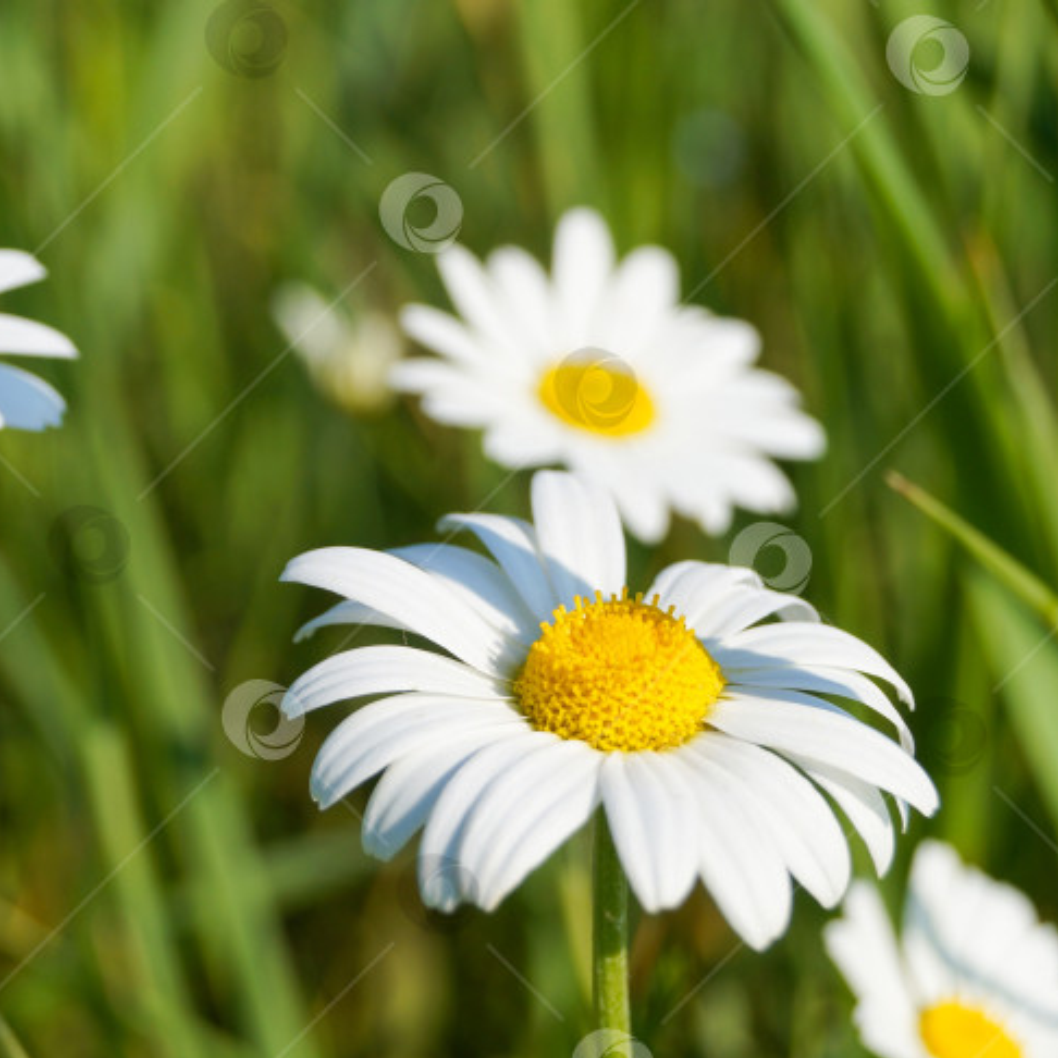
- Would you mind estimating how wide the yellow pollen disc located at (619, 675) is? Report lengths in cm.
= 1.5
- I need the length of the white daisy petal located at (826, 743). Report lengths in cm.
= 1.7
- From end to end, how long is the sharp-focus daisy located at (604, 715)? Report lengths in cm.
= 4.8
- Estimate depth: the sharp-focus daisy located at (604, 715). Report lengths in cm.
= 17.5
